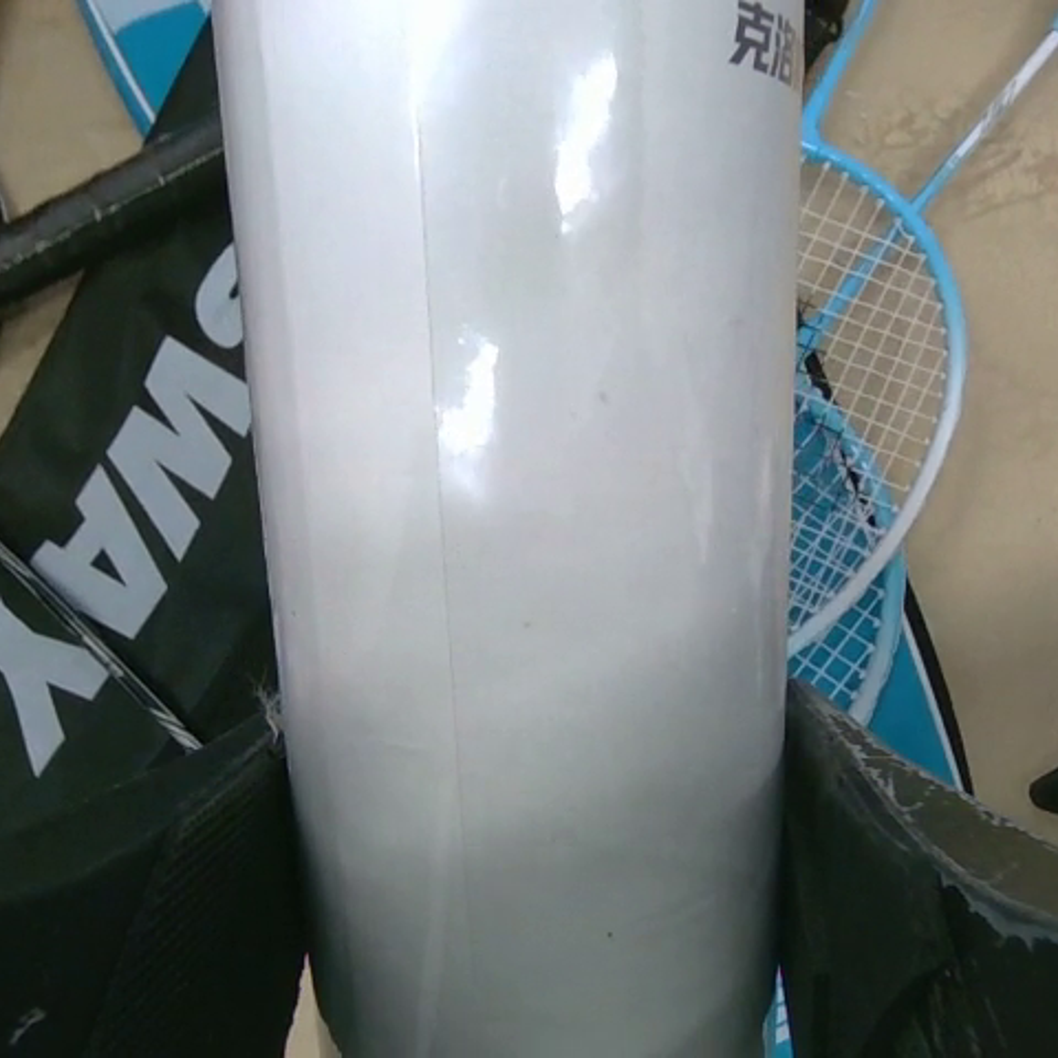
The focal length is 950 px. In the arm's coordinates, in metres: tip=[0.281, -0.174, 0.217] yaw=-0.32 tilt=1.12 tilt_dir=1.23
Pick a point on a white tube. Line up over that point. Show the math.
White tube: at (514, 159)
Where the gripper would land: (573, 698)
Error right in the picture ≈ -0.006 m
Error up in the picture ≈ 0.035 m
Picture right, in the arm's axes = (cos(yaw), sin(yaw)) = (cos(-0.32), sin(-0.32)) = (0.949, -0.315)
Picture up, in the arm's axes = (-sin(yaw), cos(yaw)) = (0.315, 0.949)
Move = error right × picture right + error up × picture up = -0.006 × (0.949, -0.315) + 0.035 × (0.315, 0.949) = (0.005, 0.035) m
Goal = tip + move = (0.281, -0.174) + (0.005, 0.035) = (0.286, -0.139) m
Distance to move = √(0.005² + 0.035²) = 0.035 m
Lined up to begin with (within 0.02 m)? 0.035 ≥ 0.02, so no
